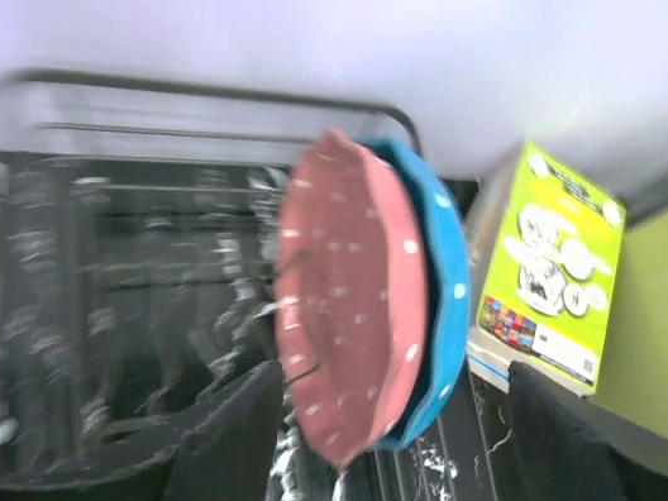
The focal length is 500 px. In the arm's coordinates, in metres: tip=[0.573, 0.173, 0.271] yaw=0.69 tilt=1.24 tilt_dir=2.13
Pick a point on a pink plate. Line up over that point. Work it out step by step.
Pink plate: pixel (352, 265)
Spot straight below the gripper: (277, 440)
Gap right in the picture ≈ 0.017 m
Gap up in the picture ≈ 0.090 m
Picture right, in the arm's axes = (cos(yaw), sin(yaw)) = (cos(0.69), sin(0.69)) = (0.771, 0.637)
Picture up, in the arm's axes = (-sin(yaw), cos(yaw)) = (-0.637, 0.771)
Move = gap right · picture right + gap up · picture up = 0.017 · (0.771, 0.637) + 0.090 · (-0.637, 0.771) = (-0.044, 0.080) m
New position = tip + move = (0.573, 0.173) + (-0.044, 0.080) = (0.529, 0.253) m
Distance to move = √((-0.044)² + 0.080²) = 0.091 m
Lined up to begin with (within 0.02 m)? 0.091 ≥ 0.02, so no
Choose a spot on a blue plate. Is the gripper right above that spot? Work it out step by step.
Blue plate: pixel (448, 268)
Spot straight below the gripper: (277, 440)
Gap right in the picture ≈ 0.049 m
Gap up in the picture ≈ 0.066 m
Picture right, in the arm's axes = (cos(yaw), sin(yaw)) = (cos(0.69), sin(0.69)) = (0.771, 0.637)
Picture up, in the arm's axes = (-sin(yaw), cos(yaw)) = (-0.637, 0.771)
Move = gap right · picture right + gap up · picture up = 0.049 · (0.771, 0.637) + 0.066 · (-0.637, 0.771) = (-0.004, 0.082) m
New position = tip + move = (0.573, 0.173) + (-0.004, 0.082) = (0.569, 0.255) m
Distance to move = √((-0.004)² + 0.082²) = 0.082 m
Lined up (within 0.02 m)? 0.082 ≥ 0.02, so no
